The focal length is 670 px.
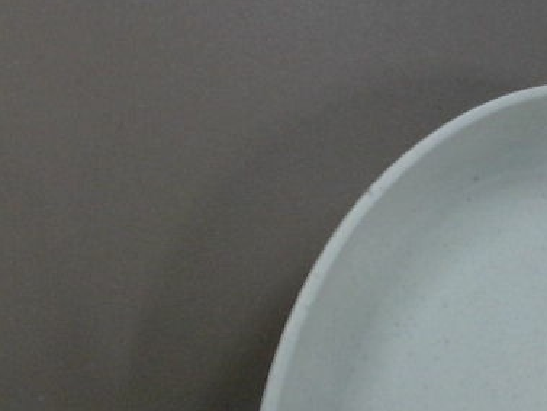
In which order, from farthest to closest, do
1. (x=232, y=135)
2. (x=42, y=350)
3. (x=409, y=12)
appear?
(x=409, y=12) > (x=232, y=135) > (x=42, y=350)

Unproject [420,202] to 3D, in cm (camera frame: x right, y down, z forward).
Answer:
(3.7, -0.1, 16.8)

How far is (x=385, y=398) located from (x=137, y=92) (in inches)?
3.81

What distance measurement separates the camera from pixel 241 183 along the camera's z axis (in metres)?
0.17

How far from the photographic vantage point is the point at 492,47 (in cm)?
20.0

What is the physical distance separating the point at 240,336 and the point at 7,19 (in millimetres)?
94

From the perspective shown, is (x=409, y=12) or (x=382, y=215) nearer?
(x=382, y=215)

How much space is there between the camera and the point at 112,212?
0.16 meters

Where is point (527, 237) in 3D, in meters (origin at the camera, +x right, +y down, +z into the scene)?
(0.070, 0.009, 0.183)

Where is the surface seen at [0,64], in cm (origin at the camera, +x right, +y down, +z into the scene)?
(-6.4, -3.3, 16.1)

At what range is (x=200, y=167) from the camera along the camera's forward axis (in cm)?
16.9

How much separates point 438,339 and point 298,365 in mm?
43

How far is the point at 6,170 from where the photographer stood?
157 millimetres

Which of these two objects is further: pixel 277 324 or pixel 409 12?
pixel 409 12

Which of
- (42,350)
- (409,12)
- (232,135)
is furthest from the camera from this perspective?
(409,12)

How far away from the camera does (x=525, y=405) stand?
0.573 ft

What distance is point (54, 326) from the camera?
0.505 feet

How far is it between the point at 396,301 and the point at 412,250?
0.01 m

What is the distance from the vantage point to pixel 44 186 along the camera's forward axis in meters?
0.16

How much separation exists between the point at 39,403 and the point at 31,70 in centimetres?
7.6

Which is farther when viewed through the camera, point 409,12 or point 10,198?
point 409,12

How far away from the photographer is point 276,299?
0.17 m

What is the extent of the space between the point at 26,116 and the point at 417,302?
0.344ft
